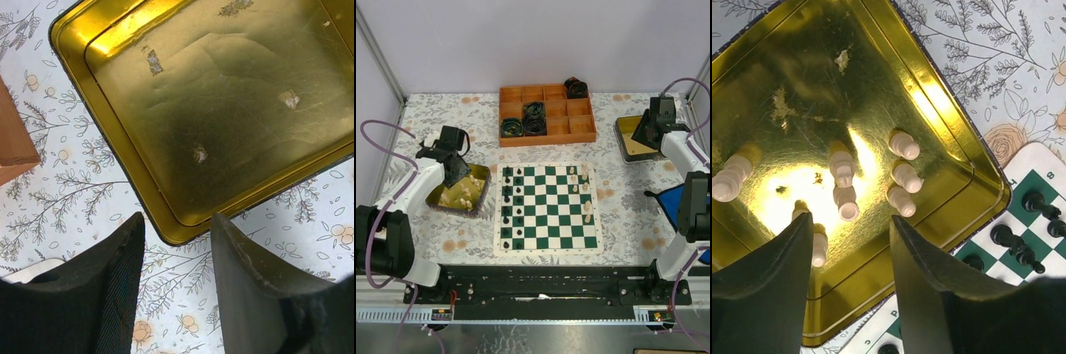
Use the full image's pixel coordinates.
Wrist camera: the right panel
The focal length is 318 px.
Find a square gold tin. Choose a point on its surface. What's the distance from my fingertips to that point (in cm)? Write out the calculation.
Where the fingertips would meet: pixel (852, 220), depth ≈ 14.9 cm
Square gold tin: pixel (764, 96), depth ≈ 20.2 cm
Forward = object depth − fingertip depth = 20.2 − 14.9 = 5.3 cm
Right of the fingertips ≈ -5.7 cm
Down from the fingertips ≈ -7.3 cm
Distance = √(forward² + right² + down²) = √(5.3² + (-5.7)² + (-7.3)²) = 10.7 cm
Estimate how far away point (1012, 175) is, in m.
0.248
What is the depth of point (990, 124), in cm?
23.3
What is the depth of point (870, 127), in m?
0.218
